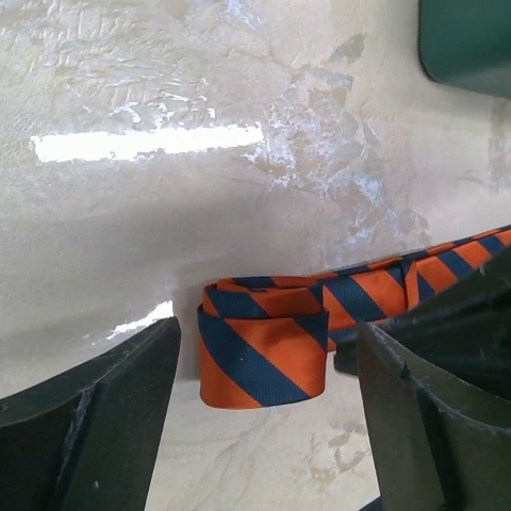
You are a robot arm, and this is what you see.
Q: Could you estimate how far the orange-and-navy diagonally striped fabric necktie at pixel (268,329) is from the fingertips of the gripper (inches)?
A: 2.1 inches.
